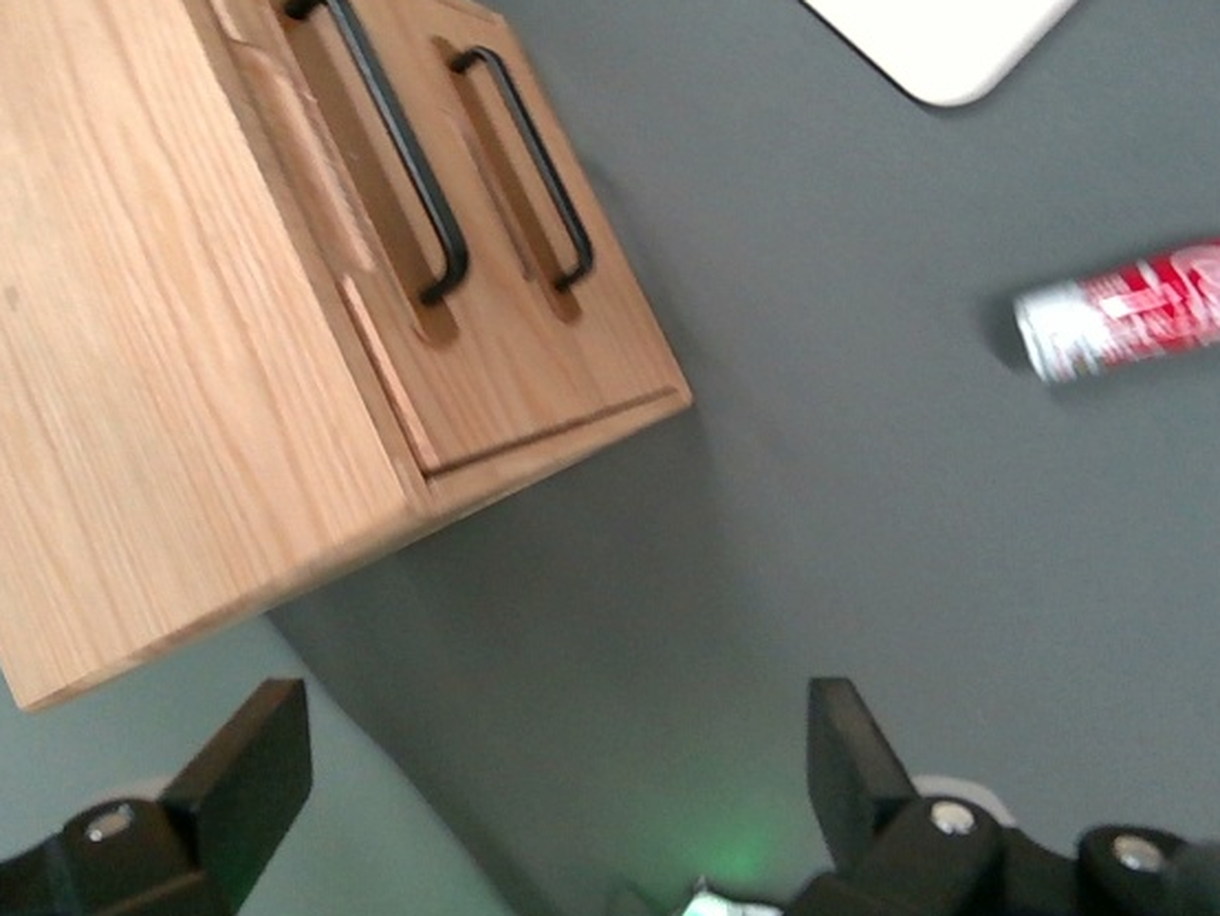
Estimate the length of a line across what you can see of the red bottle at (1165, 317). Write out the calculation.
Real size ≈ 5.9 cm
Edges: (1151, 258), (1174, 352)
Apparent size = √((1174 - 1151)² + (352 - 258)²) = 97 px
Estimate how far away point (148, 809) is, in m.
0.103
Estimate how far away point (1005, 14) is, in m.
0.524
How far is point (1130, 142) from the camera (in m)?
0.510
